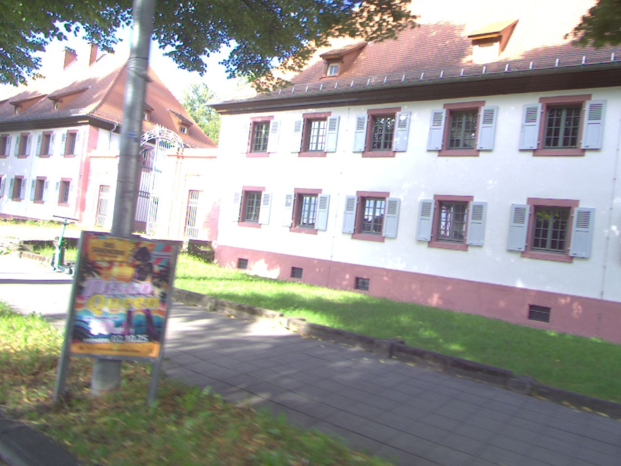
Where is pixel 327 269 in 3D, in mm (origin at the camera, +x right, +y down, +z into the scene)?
(678, 1371, 17639)

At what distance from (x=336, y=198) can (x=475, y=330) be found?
31.7 feet

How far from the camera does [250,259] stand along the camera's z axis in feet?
66.0

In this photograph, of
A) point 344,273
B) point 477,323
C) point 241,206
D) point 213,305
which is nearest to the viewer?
point 213,305

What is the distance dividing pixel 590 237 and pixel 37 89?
138ft

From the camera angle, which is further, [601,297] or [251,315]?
[601,297]

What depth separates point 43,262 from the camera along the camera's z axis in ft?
38.8

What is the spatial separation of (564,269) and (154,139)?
2737 centimetres

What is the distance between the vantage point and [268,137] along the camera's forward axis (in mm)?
20581

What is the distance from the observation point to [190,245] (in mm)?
20353

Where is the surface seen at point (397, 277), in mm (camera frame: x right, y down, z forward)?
(3056, 1494, 15799)

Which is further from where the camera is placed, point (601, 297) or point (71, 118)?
point (71, 118)

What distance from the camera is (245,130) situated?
21.1m

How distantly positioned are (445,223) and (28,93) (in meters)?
38.4

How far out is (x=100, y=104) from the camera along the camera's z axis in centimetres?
3005

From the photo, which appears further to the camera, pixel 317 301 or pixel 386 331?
pixel 317 301

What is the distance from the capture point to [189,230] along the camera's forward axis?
2374 centimetres

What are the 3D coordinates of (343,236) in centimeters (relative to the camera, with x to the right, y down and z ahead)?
(126, 12, 1741)

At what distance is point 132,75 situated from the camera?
3.64m

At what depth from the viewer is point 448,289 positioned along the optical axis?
48.0ft

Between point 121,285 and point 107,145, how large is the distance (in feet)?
95.9

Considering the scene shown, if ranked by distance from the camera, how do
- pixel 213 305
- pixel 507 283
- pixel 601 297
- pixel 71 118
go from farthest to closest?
1. pixel 71 118
2. pixel 507 283
3. pixel 601 297
4. pixel 213 305

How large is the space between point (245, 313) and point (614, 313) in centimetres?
1022
